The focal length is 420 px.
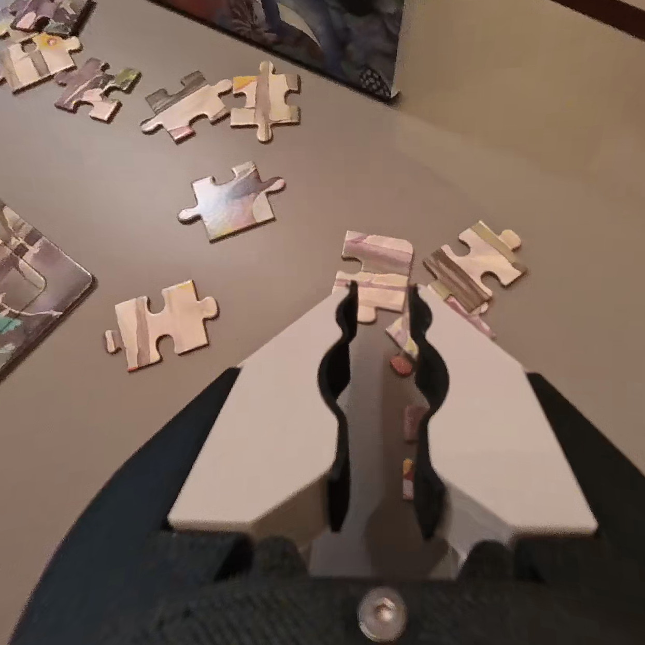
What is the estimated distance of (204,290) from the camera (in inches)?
7.53

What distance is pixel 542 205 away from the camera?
0.18 meters

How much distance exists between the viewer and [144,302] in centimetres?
19.2

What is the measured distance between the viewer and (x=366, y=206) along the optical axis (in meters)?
0.19

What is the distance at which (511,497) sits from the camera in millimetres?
63

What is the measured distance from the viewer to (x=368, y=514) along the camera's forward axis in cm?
15.2

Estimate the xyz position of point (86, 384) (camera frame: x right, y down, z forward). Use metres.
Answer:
(-0.093, 0.025, 0.186)

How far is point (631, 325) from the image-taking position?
0.510 feet

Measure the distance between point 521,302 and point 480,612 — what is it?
0.14m

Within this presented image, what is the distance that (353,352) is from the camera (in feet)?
0.56

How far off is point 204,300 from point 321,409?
11.8 cm

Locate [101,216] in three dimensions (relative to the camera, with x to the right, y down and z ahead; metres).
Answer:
(-0.100, -0.049, 0.211)

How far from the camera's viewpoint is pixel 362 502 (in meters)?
0.15

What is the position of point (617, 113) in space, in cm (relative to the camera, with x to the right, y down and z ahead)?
(14.5, -10.4, 18.7)

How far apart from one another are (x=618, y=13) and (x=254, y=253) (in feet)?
0.77
